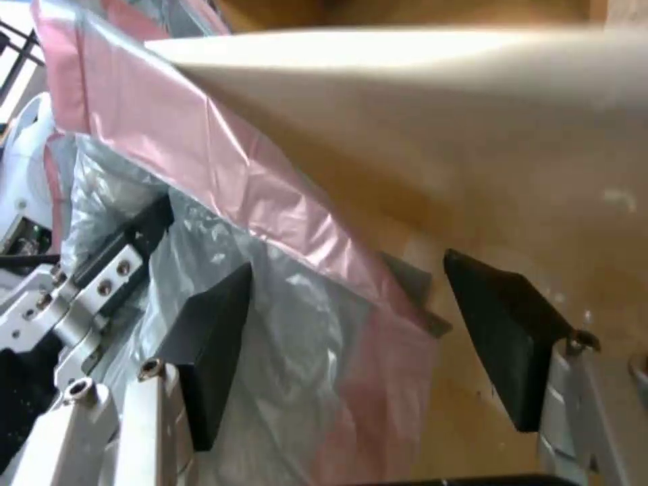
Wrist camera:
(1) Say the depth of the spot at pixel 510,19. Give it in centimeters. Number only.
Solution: 39.3
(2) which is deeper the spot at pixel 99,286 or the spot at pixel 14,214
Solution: spot at pixel 14,214
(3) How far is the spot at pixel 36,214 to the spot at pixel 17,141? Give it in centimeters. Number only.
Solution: 22.6
